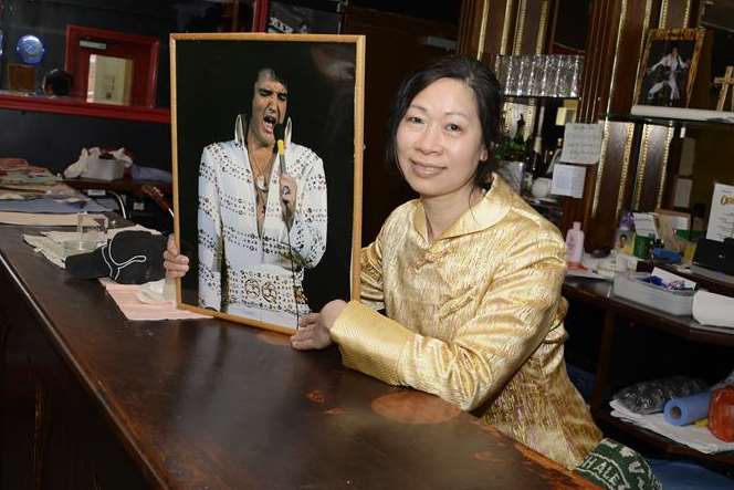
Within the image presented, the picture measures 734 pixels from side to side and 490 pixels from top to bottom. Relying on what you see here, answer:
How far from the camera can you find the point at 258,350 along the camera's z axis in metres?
1.61

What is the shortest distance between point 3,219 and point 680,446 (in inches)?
92.6

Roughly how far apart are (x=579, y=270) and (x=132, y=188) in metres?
3.45

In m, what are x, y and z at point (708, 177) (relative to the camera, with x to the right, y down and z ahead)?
(1.43, -0.28, 3.44)

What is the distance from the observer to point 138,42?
9.58 metres

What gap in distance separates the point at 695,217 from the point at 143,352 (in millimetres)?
2679

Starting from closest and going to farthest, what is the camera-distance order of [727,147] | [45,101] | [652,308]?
1. [652,308]
2. [727,147]
3. [45,101]

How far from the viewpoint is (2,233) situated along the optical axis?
2576 millimetres

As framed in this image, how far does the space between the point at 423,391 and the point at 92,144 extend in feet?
17.0

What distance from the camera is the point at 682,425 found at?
8.63ft

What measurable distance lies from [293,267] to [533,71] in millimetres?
2540

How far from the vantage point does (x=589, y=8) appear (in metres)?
3.74

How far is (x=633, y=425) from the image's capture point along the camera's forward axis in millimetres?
2684

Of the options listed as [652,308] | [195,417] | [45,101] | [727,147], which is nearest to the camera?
[195,417]

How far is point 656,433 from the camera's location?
2613 mm

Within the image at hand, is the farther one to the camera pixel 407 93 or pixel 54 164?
pixel 54 164

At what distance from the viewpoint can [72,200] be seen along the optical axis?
3.53 m

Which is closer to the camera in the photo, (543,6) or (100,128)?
(543,6)

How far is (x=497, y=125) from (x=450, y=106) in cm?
14

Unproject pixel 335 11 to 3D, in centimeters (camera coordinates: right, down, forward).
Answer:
(-24, -175, 616)

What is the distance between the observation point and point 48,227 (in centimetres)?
282

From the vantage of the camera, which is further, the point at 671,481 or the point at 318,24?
the point at 318,24

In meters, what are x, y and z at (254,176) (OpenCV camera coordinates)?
(-0.23, -0.14, 1.71)
